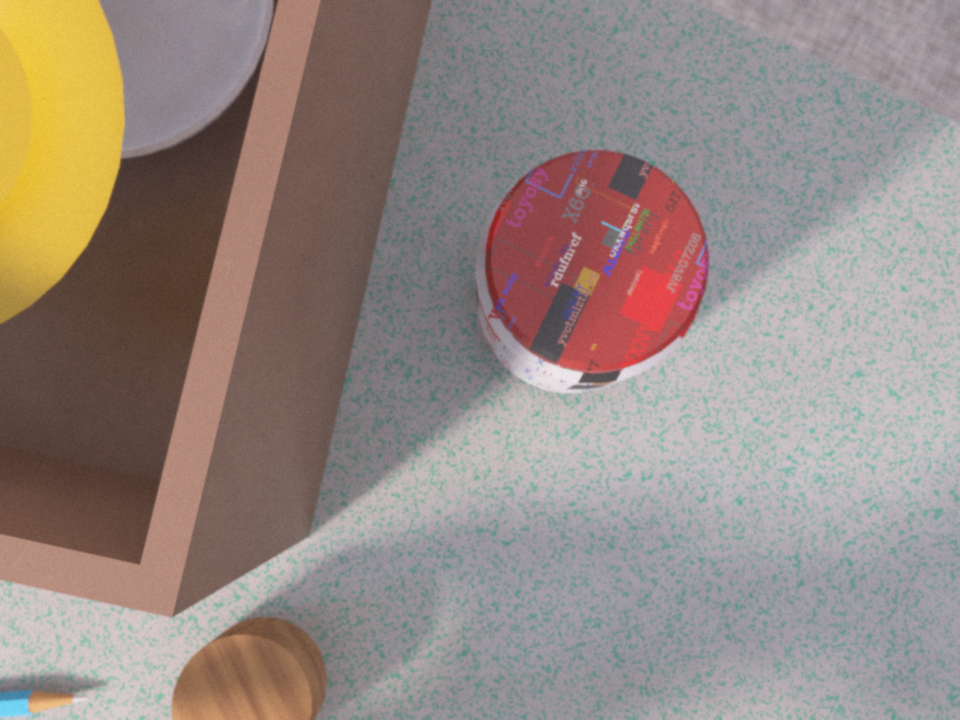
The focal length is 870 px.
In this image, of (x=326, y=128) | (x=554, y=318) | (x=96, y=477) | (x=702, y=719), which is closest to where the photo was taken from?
(x=326, y=128)

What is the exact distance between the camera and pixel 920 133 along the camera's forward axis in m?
0.40

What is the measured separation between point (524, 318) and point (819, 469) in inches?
6.80

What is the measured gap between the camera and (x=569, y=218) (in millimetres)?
296

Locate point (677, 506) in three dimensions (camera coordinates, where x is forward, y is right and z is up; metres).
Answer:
(0.380, 0.086, -0.064)

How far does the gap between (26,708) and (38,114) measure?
247mm

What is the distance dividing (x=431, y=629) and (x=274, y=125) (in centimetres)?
23.7

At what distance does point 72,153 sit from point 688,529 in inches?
11.01

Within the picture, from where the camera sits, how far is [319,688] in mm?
357

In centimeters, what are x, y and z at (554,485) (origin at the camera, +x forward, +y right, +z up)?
(38.1, 3.3, -5.5)

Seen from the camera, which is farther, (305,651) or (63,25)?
(305,651)

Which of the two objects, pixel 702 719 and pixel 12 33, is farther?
pixel 702 719

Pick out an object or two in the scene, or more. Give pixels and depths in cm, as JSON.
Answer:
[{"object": "jar", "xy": [589, 271], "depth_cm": 29.4}]

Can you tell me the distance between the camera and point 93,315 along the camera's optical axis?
1.262 feet

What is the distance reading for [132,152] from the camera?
0.35 m

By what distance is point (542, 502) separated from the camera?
1.249ft

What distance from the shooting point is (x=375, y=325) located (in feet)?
1.27

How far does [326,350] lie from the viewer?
329 mm
